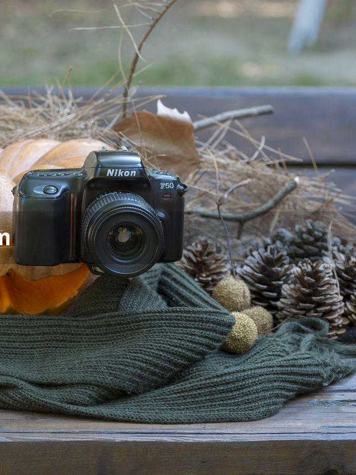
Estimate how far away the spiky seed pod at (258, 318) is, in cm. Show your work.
Opposite edges: (251, 306), (270, 331)
Real span ≈ 2.8 cm
Span in pixels = √((270 - 251)² + (331 - 306)²) = 31 px
Focal length ≈ 2360 px
Depth = focal length · real span / span in pixels = 2360 · 2.8 / 31 = 213.2 cm
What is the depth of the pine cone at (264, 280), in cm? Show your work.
Opposite edges: (277, 246), (251, 301)
Real span ≈ 5.5 cm
Span in pixels = √((277 - 251)² + (301 - 246)²) = 61 px
Depth = focal length · real span / span in pixels = 2360 · 5.5 / 61 = 212.8 cm
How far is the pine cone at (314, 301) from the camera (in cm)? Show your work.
Opposite edges: (281, 295), (349, 321)
Real span ≈ 6.4 cm
Span in pixels = √((349 - 281)² + (321 - 295)²) = 73 px
Depth = focal length · real span / span in pixels = 2360 · 6.4 / 73 = 206.9 cm
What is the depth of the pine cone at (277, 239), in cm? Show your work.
Opposite edges: (264, 239), (292, 239)
Real span ≈ 2.6 cm
Span in pixels = 292 - 264 = 28 px
Depth = focal length · real span / span in pixels = 2360 · 2.6 / 28 = 219.1 cm
